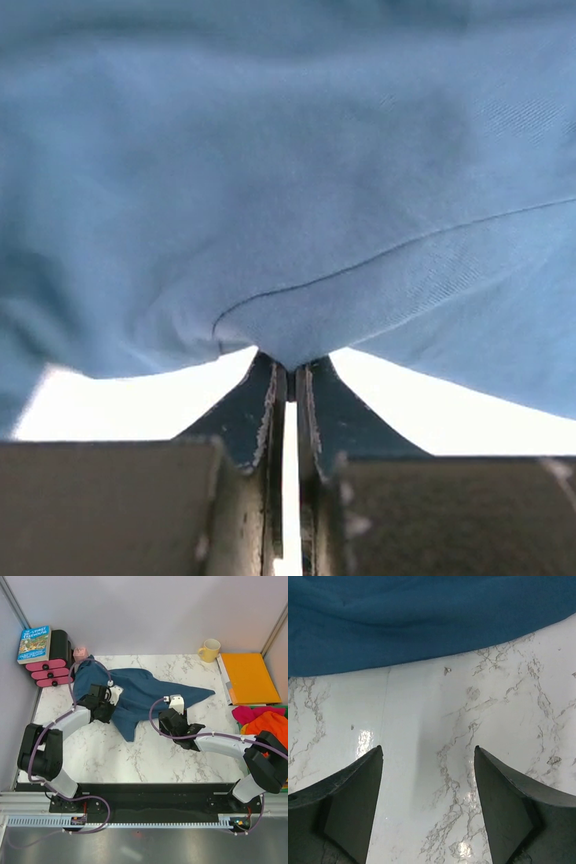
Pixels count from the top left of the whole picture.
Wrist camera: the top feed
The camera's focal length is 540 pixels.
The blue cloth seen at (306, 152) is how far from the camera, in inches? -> 5.9 inches
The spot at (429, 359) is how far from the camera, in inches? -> 6.7 inches
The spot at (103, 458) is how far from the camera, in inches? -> 1.3 inches
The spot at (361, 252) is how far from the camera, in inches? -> 5.8 inches
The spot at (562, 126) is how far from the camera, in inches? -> 5.6 inches
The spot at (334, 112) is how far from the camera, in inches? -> 5.7 inches
